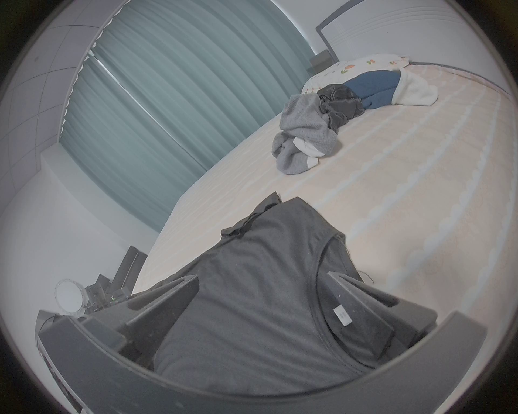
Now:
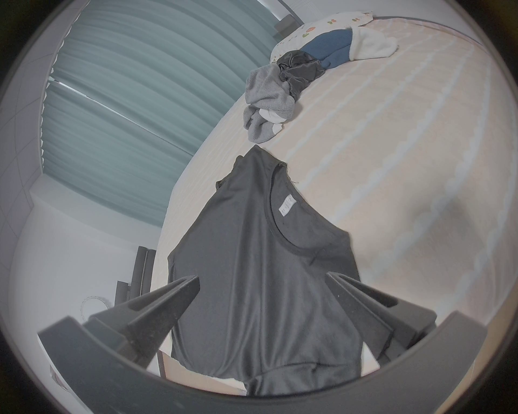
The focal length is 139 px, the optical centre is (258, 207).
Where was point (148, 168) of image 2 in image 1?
[160, 171]
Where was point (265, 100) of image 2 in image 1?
[305, 129]
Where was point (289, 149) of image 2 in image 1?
[327, 190]
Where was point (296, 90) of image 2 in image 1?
[335, 125]
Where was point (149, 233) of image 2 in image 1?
[144, 235]
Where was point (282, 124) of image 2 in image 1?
[317, 158]
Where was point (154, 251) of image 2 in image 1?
[145, 255]
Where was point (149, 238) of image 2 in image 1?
[143, 240]
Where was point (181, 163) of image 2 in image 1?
[192, 174]
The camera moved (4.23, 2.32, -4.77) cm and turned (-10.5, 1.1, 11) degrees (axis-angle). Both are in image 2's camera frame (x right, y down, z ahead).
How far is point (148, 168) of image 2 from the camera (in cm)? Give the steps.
Match in image 1: (160, 171)
Lens distortion: too large to triangulate
Estimated depth: about 146.2 cm
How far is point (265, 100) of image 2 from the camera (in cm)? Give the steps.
Match in image 1: (305, 129)
Lens distortion: too large to triangulate
Estimated depth: about 29.3 cm
